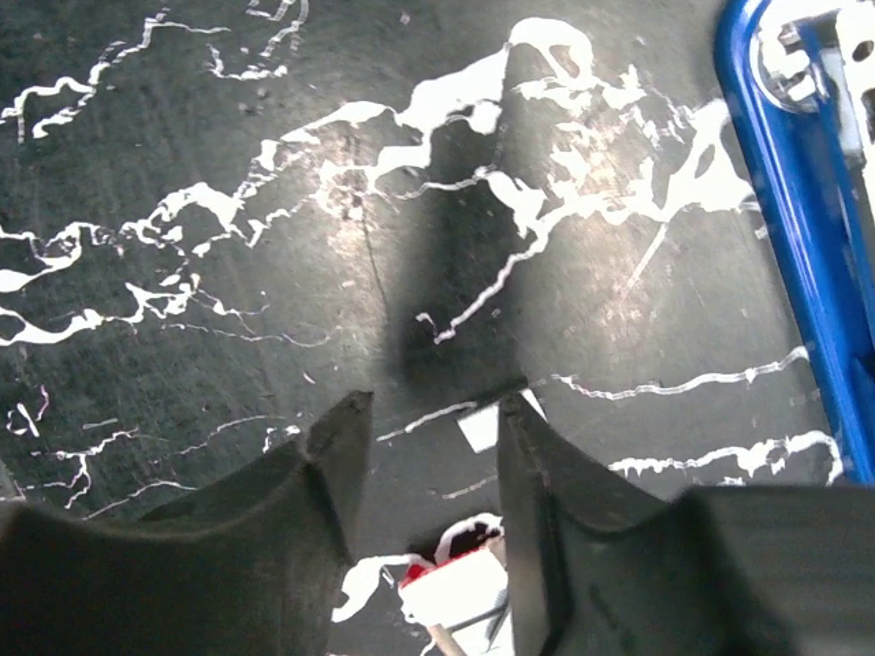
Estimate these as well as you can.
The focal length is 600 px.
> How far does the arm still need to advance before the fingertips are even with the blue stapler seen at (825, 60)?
Still 41 mm.
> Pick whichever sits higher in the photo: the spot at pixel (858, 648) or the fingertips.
The fingertips are higher in the photo.
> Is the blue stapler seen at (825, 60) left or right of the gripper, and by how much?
About 86 mm right.
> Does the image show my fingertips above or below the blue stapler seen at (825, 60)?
The fingertips appear below the blue stapler seen at (825, 60) in the image.
